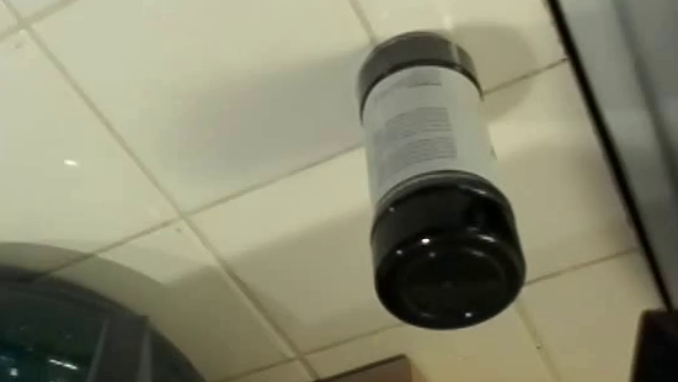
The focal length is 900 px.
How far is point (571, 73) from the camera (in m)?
0.339
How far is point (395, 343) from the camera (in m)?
0.455
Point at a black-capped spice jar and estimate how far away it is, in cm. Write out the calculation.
Position in the image: (443, 237)
Endpoints: (371, 195), (495, 165)
Apparent span = sqrt((495 - 371)^2 + (195 - 165)^2) = 128 px
Real span: about 3.9 cm
Depth = focal length * real span / apparent span = 900 * 3.9 / 128 = 27.4 cm
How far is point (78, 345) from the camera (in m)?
0.399
